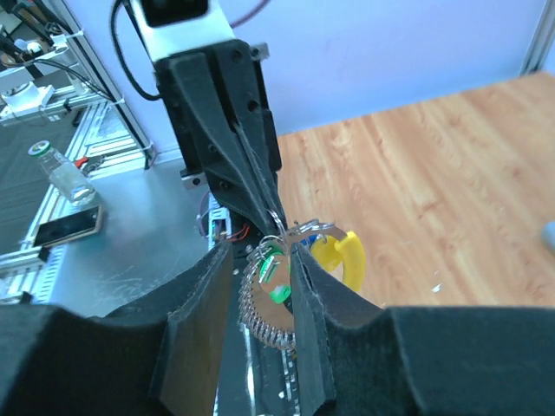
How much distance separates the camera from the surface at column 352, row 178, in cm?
71.6 cm
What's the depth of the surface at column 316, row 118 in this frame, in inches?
35.8 in
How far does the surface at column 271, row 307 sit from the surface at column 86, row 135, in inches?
42.9 in
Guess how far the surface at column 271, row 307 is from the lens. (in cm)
21.1 cm
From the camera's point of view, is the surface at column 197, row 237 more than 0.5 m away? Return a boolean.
true
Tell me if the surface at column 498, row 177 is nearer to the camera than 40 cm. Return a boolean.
false
